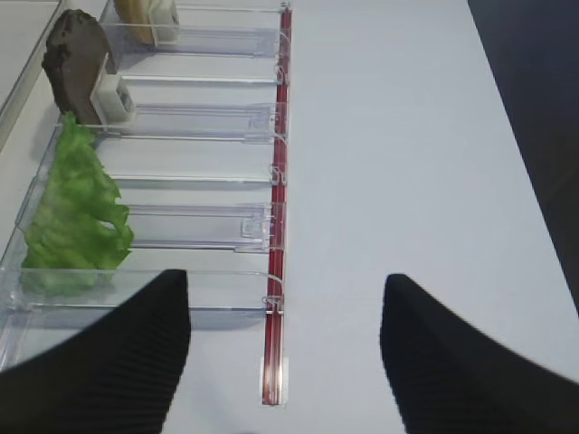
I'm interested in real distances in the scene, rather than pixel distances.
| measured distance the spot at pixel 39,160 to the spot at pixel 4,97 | 87 mm |
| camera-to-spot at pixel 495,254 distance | 320 mm |
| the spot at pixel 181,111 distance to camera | 394 mm |
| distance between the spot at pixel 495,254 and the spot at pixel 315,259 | 130 mm |
